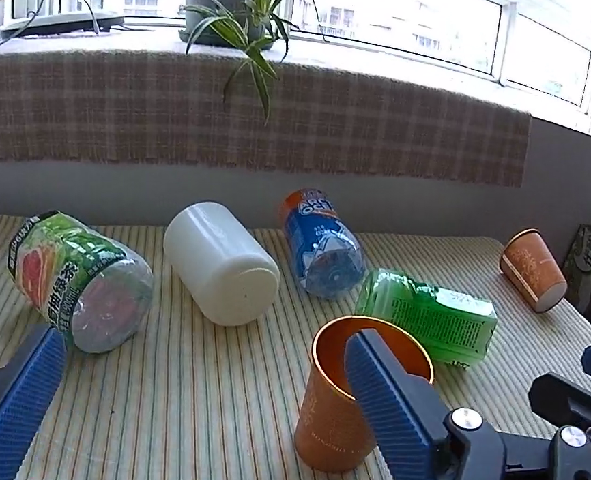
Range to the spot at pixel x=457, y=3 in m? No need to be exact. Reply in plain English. Relative to the camera, the spot at pixel x=457, y=3 sits at a depth of 1.22 metres.
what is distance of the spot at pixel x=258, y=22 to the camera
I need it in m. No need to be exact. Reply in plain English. Looking through the camera, the spot at pixel x=258, y=22 is about 0.41 metres away.
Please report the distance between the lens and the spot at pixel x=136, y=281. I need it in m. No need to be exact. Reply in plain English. The camera sees the spot at pixel x=136, y=281 at a depth of 0.27 metres.
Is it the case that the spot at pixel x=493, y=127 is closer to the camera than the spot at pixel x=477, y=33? Yes
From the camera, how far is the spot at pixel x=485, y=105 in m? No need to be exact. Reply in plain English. The spot at pixel x=485, y=105 sits 0.54 metres from the camera.
